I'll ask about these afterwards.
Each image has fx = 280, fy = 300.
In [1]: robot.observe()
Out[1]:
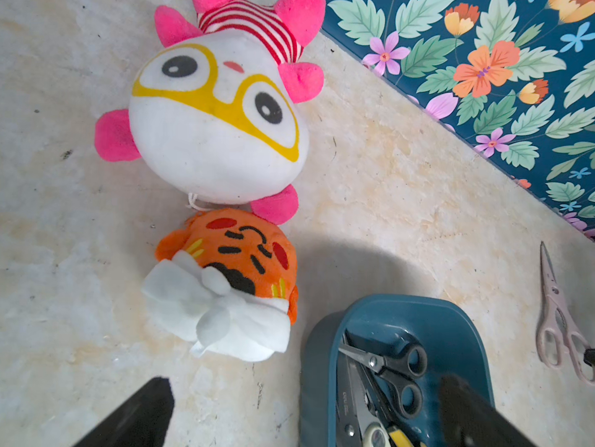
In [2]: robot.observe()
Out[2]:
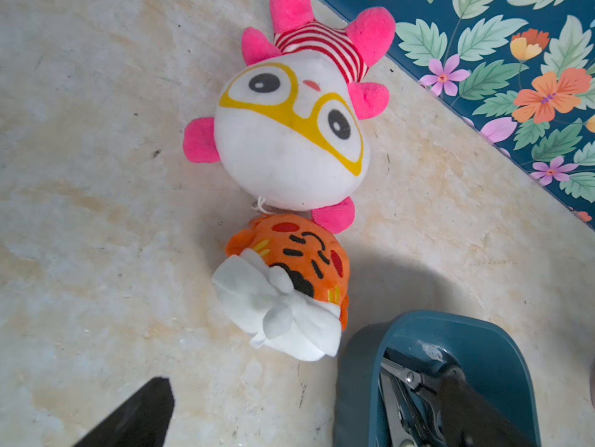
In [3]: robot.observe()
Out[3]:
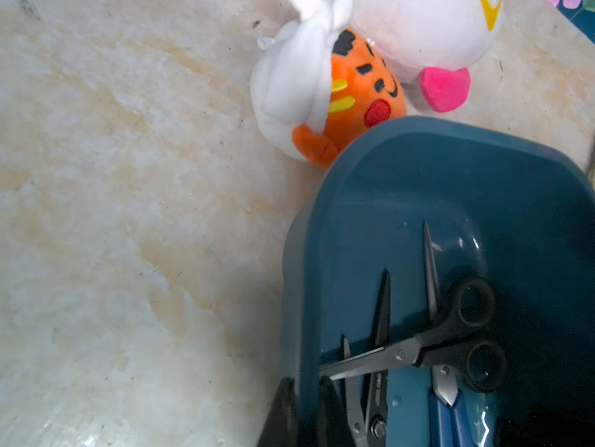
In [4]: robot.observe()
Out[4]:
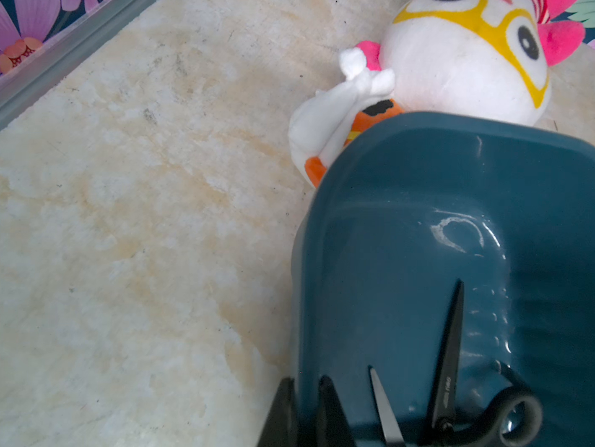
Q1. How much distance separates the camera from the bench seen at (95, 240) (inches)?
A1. 7.2 inches.

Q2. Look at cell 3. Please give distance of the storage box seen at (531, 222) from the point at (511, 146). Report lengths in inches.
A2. 2.3 inches.

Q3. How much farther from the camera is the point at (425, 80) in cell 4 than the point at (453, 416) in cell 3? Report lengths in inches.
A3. 1.2 inches.

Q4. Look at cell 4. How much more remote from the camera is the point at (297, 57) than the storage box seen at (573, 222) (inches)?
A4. 4.8 inches.

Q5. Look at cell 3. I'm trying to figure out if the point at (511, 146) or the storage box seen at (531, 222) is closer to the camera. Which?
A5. The point at (511, 146).

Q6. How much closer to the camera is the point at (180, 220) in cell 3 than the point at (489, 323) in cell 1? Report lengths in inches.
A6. 7.5 inches.

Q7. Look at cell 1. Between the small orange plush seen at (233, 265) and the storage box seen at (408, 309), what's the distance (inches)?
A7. 6.1 inches.

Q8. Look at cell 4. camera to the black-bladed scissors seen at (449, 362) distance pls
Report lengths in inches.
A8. 5.6 inches.

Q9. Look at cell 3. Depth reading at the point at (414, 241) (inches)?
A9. 6.4 inches.

